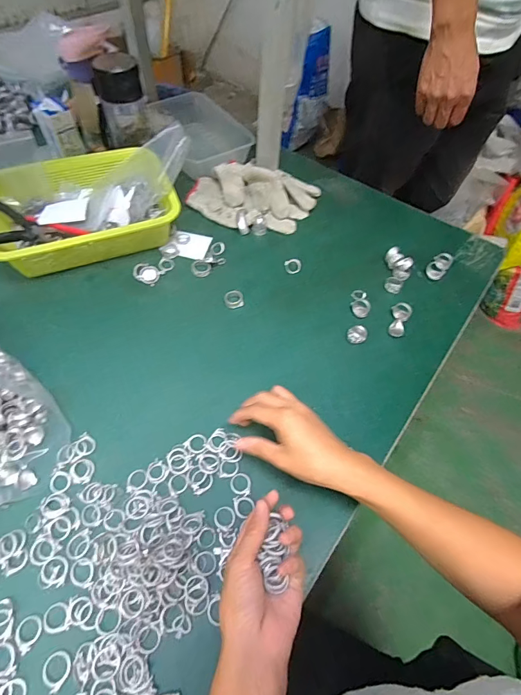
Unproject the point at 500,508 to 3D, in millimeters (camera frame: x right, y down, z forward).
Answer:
(732, 492, 1171)

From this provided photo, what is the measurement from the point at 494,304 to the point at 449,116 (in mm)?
1078

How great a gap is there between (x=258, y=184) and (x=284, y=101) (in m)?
0.135

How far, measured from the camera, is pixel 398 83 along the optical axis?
72.5cm

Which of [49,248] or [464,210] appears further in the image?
[464,210]

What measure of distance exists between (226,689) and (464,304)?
544 mm

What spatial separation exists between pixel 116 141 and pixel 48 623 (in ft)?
2.171

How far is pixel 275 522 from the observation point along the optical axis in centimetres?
34.6

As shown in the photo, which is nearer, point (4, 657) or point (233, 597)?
point (233, 597)

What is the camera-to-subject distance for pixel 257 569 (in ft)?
1.050

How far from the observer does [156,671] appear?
335mm

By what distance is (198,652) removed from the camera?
34.4cm

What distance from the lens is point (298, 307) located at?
560 mm

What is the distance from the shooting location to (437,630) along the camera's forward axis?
0.912m

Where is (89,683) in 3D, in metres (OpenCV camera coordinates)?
(-0.146, 0.287, 0.327)

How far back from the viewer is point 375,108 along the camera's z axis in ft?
2.579

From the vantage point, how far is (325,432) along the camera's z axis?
1.239 ft

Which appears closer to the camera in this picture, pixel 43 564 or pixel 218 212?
pixel 43 564

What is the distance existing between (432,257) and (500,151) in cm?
108.5

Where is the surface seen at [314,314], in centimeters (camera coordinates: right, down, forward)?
(7.9, -4.8, 55.5)

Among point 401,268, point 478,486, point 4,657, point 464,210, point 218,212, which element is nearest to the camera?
point 4,657

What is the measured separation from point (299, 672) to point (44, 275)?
62.2 centimetres

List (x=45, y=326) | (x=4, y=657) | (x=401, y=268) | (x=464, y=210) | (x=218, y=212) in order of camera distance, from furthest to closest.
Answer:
(x=464, y=210) > (x=218, y=212) > (x=401, y=268) > (x=45, y=326) > (x=4, y=657)
